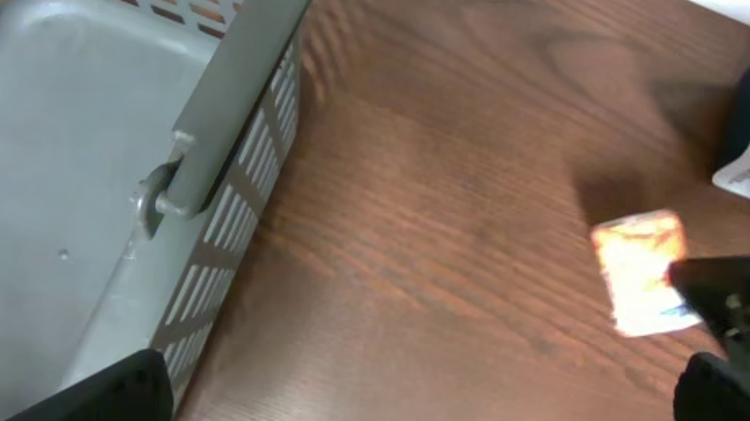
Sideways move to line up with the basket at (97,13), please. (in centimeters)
left by 25.0 cm

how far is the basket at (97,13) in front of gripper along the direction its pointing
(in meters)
0.355 m

